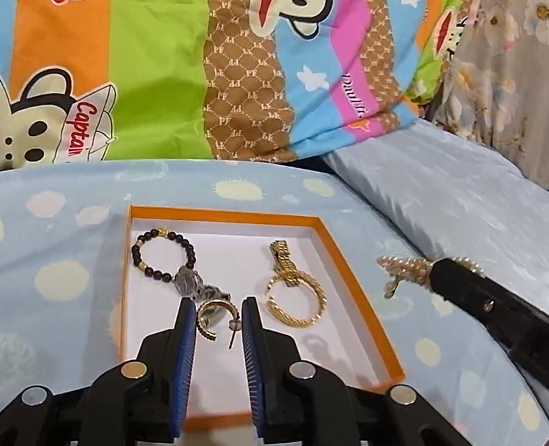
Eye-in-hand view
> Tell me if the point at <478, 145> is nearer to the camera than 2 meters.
Yes
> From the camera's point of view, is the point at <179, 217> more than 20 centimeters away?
Yes
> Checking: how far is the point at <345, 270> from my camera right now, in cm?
32.5 centimeters.
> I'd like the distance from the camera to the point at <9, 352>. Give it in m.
That's 0.169 meters.
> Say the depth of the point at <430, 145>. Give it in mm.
Estimated at 795 millimeters.
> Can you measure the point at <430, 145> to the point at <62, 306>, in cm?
It's about 86.4 centimeters.
